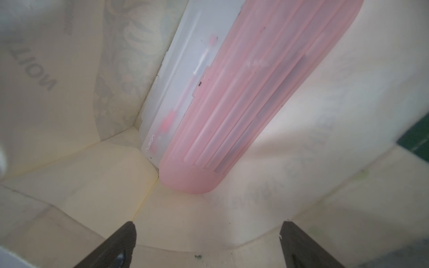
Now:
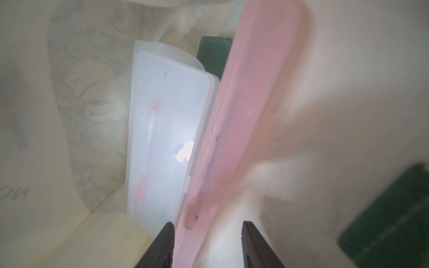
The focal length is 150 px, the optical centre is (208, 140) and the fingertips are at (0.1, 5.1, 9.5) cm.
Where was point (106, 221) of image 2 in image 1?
[117, 151]
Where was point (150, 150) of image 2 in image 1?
[192, 82]
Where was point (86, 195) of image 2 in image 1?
[99, 121]
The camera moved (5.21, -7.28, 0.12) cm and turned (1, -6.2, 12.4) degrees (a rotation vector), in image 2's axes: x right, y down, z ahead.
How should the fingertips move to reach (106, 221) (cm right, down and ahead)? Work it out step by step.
Match in image 1: (117, 151)
Lens distortion: small, but non-square pixels can throw off triangulation
Estimated depth ≈ 21.4 cm
Right of the camera ≈ -14.6 cm
Down from the camera ≈ 10.8 cm
From the fingertips = (right, down, depth) - fingertips = (-14.6, 10.8, 21.4) - (0.1, 5.1, 9.5) = (-14.7, 5.7, 11.9) cm
Between the fingers? no
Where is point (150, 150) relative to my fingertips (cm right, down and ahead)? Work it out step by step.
Match in image 1: (192, 82)
Lens distortion: small, but non-square pixels can throw off triangulation
Estimated depth ≈ 15.9 cm
Right of the camera = (x - centre x) × depth / focal length = (150 - 208) × 15.9 / 150 = -6.1 cm
Down from the camera = (y - centre y) × depth / focal length = (150 - 140) × 15.9 / 150 = 1.1 cm
From the fingertips = (right, down, depth) - fingertips = (-6.1, 1.1, 15.9) - (0.1, 5.1, 9.5) = (-6.2, -4.0, 6.4) cm
Between the fingers? no
